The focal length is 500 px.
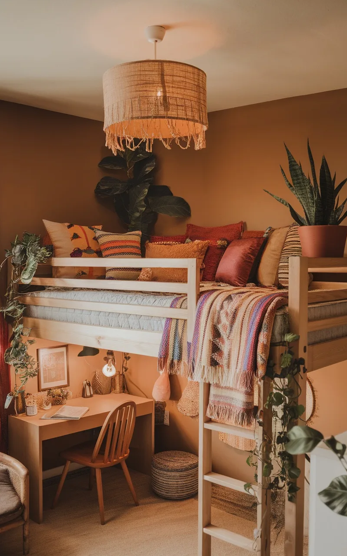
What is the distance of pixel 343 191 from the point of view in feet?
11.2

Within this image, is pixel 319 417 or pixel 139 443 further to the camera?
pixel 139 443

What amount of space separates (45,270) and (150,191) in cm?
117

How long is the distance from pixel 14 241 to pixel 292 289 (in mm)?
2314

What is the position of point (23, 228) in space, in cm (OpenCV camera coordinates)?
(-118, -39, 396)

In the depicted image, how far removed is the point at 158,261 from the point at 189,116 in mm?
721

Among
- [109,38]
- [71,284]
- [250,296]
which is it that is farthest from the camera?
[71,284]

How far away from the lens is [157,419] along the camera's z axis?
4481mm

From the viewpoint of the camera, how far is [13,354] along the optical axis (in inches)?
140

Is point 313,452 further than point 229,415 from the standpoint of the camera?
No

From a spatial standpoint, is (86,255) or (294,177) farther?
(86,255)

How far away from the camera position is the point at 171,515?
3598mm

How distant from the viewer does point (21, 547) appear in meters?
3.16

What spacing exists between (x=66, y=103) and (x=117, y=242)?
3.85 ft

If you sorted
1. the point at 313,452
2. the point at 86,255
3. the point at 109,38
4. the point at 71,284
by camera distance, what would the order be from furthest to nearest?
the point at 86,255 → the point at 71,284 → the point at 109,38 → the point at 313,452

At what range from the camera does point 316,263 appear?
7.71 feet

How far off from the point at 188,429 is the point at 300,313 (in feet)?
8.18

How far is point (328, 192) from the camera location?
2613 mm

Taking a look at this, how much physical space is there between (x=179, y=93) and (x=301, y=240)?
3.17ft

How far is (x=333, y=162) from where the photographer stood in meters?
3.46

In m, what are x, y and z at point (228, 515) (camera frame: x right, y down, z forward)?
(0.39, 1.69, 3.58)

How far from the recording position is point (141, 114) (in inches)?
92.3

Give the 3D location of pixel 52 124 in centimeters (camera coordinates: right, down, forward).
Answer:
(-100, -126, 416)
